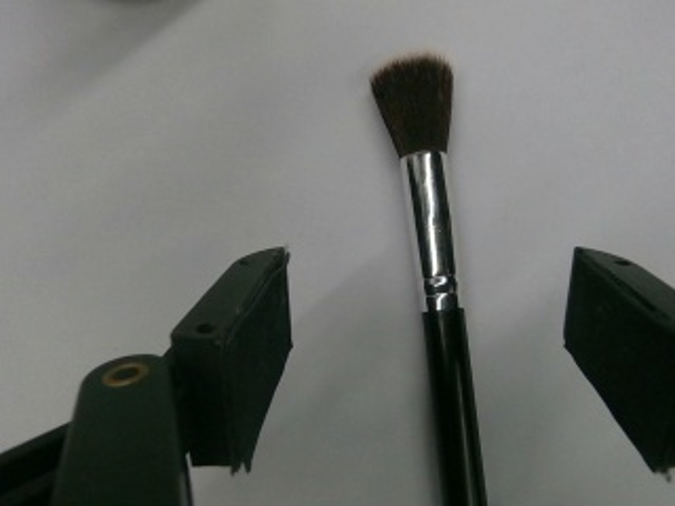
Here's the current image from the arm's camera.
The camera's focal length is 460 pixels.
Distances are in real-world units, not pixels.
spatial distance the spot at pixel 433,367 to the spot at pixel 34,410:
5 inches.
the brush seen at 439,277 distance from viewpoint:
5 inches.
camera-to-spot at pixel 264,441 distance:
5 inches.
